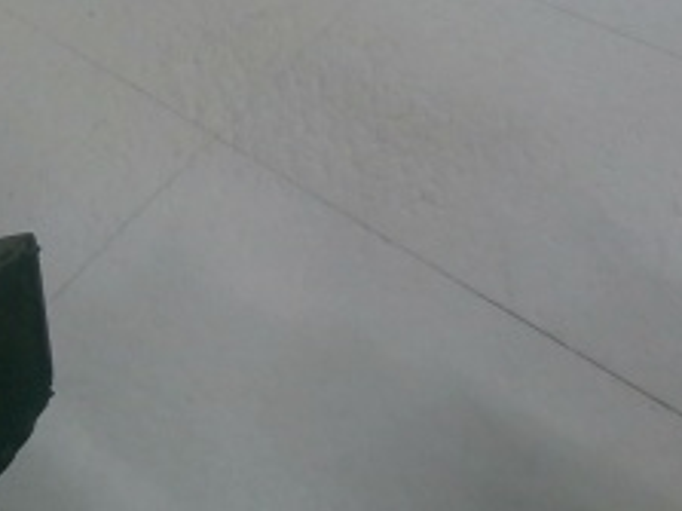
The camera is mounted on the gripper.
dist the surface at (279, 203) to the surface at (625, 289)? Roughly is fine.
=> 8 cm
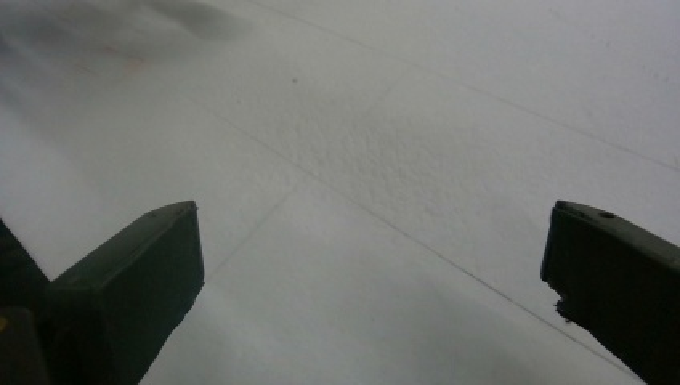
dist the surface at (226, 268) to the surface at (653, 198)? Roughly is fine.
=> 18 cm
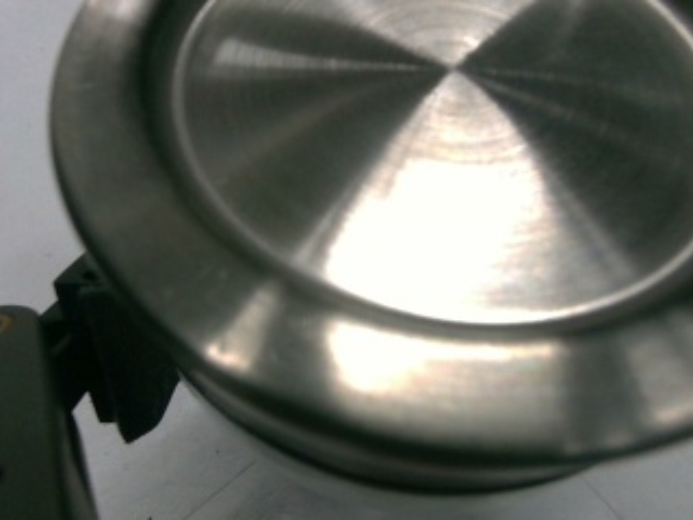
dist the surface at (113, 354) to the surface at (148, 447)? Roughly is fine.
=> 6 cm
